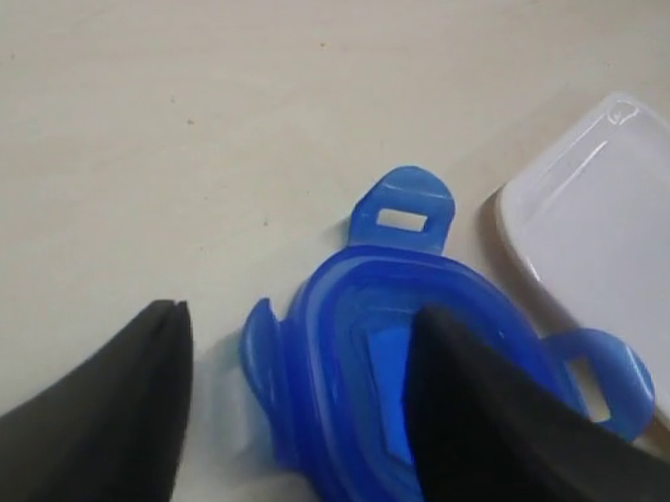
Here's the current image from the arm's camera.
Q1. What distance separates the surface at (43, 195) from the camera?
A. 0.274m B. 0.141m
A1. B.

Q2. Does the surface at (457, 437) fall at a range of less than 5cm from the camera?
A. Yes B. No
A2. B.

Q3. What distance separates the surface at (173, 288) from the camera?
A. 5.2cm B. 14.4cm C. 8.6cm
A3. B.

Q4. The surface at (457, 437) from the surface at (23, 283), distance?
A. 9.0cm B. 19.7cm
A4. A.

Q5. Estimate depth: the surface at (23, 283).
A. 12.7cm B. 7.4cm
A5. A.

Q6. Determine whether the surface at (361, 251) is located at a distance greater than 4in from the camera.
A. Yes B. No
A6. A.

